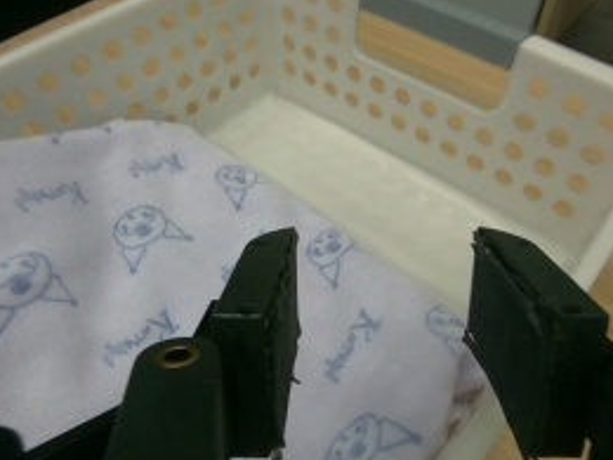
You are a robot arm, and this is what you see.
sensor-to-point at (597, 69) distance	18.1 cm
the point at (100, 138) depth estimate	23.2 cm
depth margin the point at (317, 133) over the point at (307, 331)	10.6 cm
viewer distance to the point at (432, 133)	24.4 cm
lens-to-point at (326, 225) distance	21.0 cm
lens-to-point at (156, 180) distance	22.2 cm
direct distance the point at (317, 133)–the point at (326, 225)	9.1 cm
